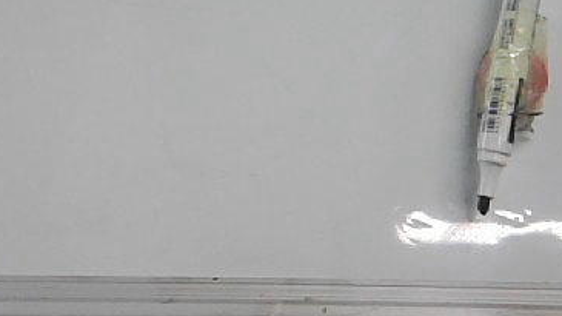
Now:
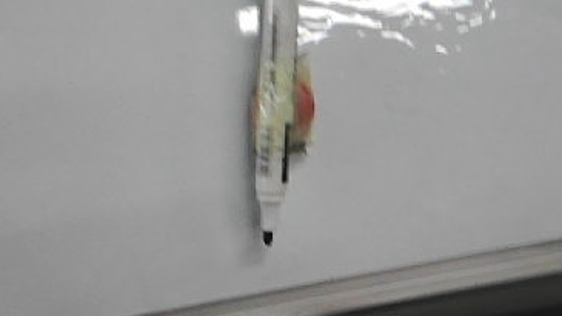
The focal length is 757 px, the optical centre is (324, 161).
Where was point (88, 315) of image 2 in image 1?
[277, 268]
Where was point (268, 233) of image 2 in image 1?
[485, 199]
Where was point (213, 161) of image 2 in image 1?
[431, 126]
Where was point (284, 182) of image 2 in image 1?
[510, 144]
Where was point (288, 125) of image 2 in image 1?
[522, 81]
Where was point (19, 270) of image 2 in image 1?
[219, 207]
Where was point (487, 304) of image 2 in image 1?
out of view
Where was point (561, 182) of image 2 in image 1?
out of view
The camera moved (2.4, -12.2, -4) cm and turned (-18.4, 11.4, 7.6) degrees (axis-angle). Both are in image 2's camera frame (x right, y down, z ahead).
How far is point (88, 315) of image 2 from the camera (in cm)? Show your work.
In image 1: (277, 268)
Lens distortion: small
Without the rotation = (277, 268) rotated by (18.4, -11.4, -7.6) degrees = (119, 38)
Disparity in y = 38 - 315 = -277 px
Pixels from centre = 38 - 161 = -123 px
Depth = (focal length × move down - pixels from centre × move ahead) / disparity = (757 × (-12.2) - (-123) × (-4)) / (-277) = (-9235.4 - 492) / (-277) = -9727.4 / (-277) = 35.1 cm
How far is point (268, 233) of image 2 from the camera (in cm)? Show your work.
In image 1: (485, 199)
Lens distortion: small
Without the rotation = (485, 199) rotated by (18.4, -11.4, -7.6) degrees = (322, -60)
Disparity in y = -60 - 233 = -293 px
Pixels from centre = -60 - 161 = -221 px
Depth = (focal length × move down - pixels from centre × move ahead) / disparity = (757 × (-12.2) - (-221) × (-4)) / (-293) = (-9235.4 - 884) / (-293) = -10119.4 / (-293) = 34.5 cm
